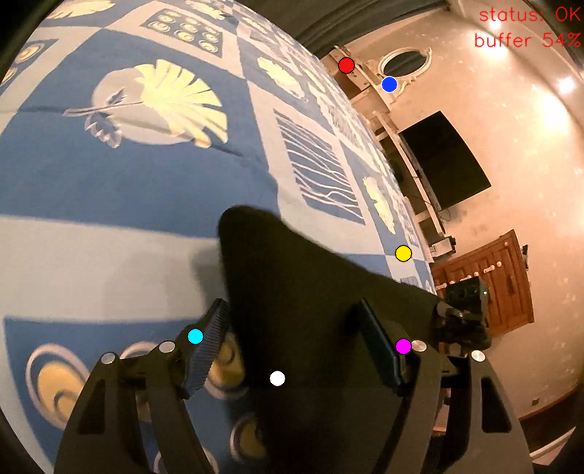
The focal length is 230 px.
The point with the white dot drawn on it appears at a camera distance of 9.1 centimeters.
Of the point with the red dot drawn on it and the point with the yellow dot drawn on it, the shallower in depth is the point with the yellow dot drawn on it.
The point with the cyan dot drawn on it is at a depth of 7.6 centimeters.
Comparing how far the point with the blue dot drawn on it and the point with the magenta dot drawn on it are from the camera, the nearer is the point with the magenta dot drawn on it.
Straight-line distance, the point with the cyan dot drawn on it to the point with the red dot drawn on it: 282.0 centimeters.
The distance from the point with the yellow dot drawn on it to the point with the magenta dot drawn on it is 40.8 centimeters.
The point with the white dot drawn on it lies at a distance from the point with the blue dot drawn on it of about 293.7 centimeters.
